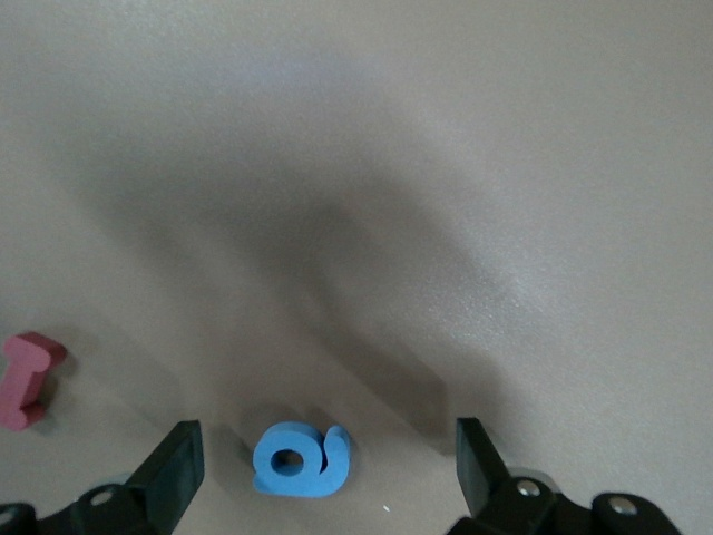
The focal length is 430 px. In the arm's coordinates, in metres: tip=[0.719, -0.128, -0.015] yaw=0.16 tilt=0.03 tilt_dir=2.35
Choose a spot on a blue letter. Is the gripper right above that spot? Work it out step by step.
Blue letter: pixel (301, 458)
Where the gripper would land: (330, 426)
Error right in the image ≈ -0.009 m
Error up in the image ≈ -0.006 m
Image right, in the arm's axes = (cos(yaw), sin(yaw)) = (cos(0.16), sin(0.16)) = (0.987, 0.159)
Image up, in the arm's axes = (-sin(yaw), cos(yaw)) = (-0.159, 0.987)
Move = error right · image right + error up · image up = -0.009 · (0.987, 0.159) + (-0.006) · (-0.159, 0.987) = (-0.008, -0.007) m
Target = tip + move = (0.719, -0.128) + (-0.008, -0.007) = (0.711, -0.135) m
Length of the move = √((-0.008)² + (-0.007)²) = 0.011 m
Lined up (within 0.02 m)? 0.011 < 0.02, so yes
